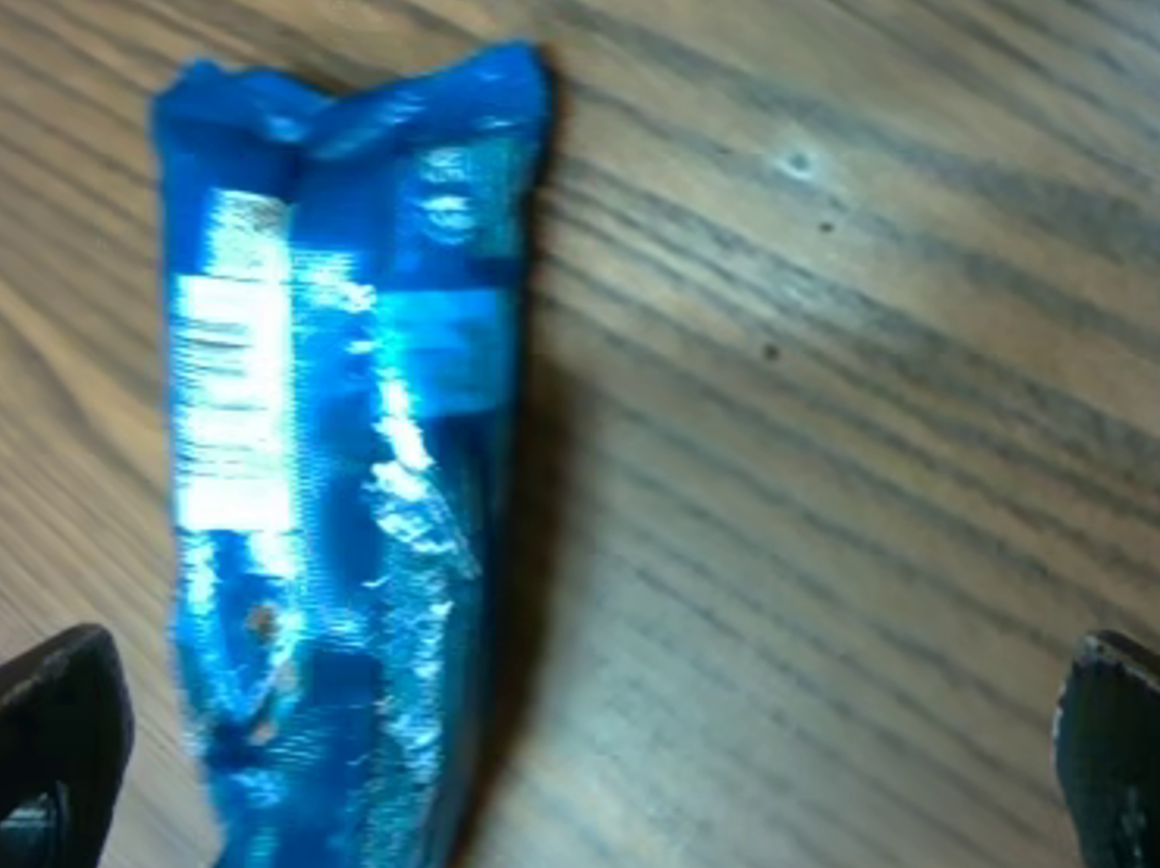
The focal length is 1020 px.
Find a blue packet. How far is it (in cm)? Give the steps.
Position in the image: (340, 195)
Opposite edges: (173, 472), (505, 460)
Apparent size = √((505 − 173)² + (472 − 460)²) = 332 px
Actual size ≈ 5.1 cm
Depth = focal length × actual size / apparent size = 1020 × 5.1 / 332 = 15.7 cm
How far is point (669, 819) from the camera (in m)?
0.166
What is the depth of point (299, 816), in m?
0.151
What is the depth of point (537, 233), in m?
0.160
